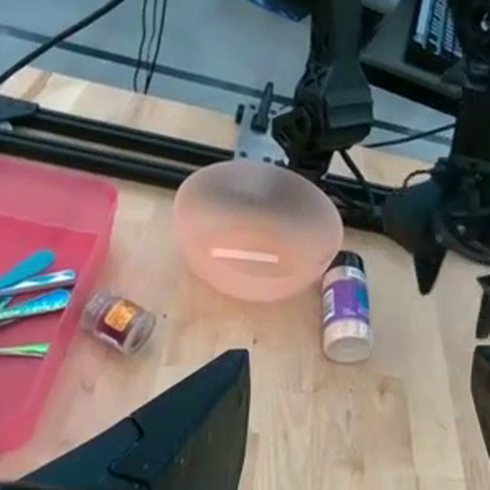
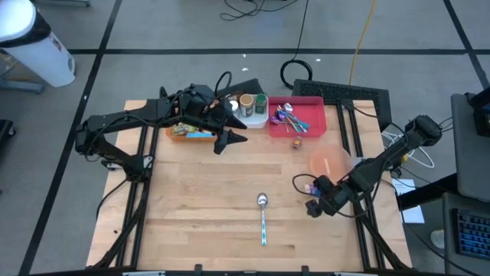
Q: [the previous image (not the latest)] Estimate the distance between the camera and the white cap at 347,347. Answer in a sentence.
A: The distance from the camera to the white cap at 347,347 is 51.0 centimeters.
